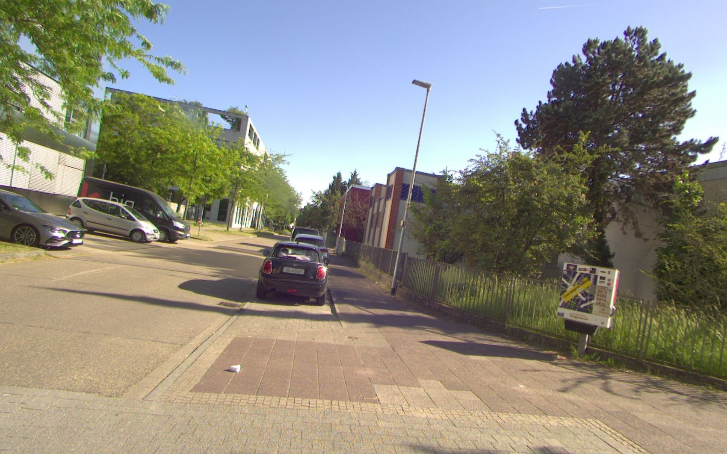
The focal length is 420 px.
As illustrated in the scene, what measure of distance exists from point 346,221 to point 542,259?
1720 inches

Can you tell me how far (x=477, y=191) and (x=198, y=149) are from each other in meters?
21.7

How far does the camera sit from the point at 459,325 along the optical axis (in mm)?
9606

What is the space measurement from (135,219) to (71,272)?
35.4 ft

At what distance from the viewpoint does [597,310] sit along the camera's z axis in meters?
7.47

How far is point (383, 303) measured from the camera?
1197 cm

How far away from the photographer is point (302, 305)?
10210 mm

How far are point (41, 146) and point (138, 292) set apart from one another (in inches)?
717

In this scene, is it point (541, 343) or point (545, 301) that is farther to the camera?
point (545, 301)

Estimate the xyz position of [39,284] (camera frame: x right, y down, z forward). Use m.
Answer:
(-5.96, 1.04, 7.91)

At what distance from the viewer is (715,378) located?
22.3 feet

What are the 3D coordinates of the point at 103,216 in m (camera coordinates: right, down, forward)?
(-11.80, -0.43, 19.56)

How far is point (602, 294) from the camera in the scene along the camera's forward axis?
7458 mm

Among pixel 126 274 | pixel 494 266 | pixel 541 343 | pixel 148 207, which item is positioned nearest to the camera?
pixel 541 343

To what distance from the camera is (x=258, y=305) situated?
9519 millimetres

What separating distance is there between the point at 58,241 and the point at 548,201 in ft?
48.1

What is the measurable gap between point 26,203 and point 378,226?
68.4 feet

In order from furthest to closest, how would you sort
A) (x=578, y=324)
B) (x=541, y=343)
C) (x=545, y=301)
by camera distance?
(x=545, y=301), (x=541, y=343), (x=578, y=324)

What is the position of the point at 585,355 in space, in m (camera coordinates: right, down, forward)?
(4.19, 2.34, 7.76)

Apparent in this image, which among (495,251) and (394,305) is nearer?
(394,305)

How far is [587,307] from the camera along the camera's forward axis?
760 cm

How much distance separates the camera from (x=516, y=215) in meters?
12.7

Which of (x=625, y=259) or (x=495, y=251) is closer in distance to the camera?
(x=495, y=251)
